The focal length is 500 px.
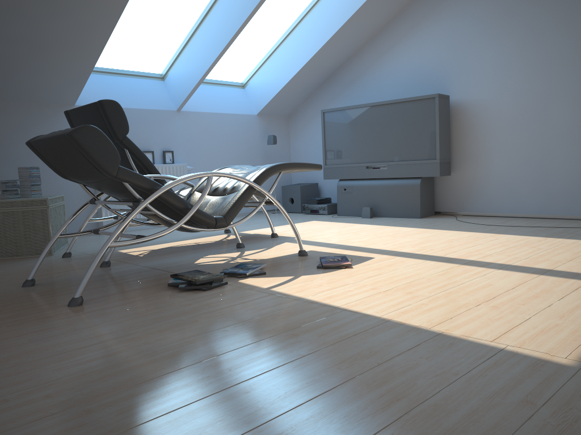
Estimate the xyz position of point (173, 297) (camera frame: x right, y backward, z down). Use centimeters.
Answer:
(-63, -272, 43)

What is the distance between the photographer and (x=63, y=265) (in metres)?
3.88

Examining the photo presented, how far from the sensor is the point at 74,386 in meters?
1.62

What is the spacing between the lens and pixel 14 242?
437cm

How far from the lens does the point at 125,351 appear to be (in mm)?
1918

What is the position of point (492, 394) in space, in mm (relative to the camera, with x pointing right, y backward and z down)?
(573, -1426, 503)

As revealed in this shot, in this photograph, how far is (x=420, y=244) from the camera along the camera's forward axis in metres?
4.11

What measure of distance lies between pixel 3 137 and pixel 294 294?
414 cm

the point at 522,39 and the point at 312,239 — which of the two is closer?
the point at 312,239

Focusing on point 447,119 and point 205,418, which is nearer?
point 205,418

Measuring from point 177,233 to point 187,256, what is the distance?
65.9 inches

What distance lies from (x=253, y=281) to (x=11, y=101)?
385 centimetres

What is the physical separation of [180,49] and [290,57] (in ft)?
4.98

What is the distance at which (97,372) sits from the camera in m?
1.72

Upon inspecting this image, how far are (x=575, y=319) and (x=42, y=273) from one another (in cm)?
334

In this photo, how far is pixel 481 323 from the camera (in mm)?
2046

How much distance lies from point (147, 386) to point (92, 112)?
113 inches

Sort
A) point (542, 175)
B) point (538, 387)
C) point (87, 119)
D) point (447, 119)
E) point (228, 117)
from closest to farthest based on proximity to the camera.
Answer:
point (538, 387), point (87, 119), point (542, 175), point (447, 119), point (228, 117)

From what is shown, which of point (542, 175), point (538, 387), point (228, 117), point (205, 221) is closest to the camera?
point (538, 387)

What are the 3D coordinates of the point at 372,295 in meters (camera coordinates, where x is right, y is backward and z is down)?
(0.42, -2.56, 0.40)

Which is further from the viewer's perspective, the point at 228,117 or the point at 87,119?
the point at 228,117

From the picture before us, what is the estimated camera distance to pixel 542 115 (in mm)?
5360

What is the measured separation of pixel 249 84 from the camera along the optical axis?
764cm
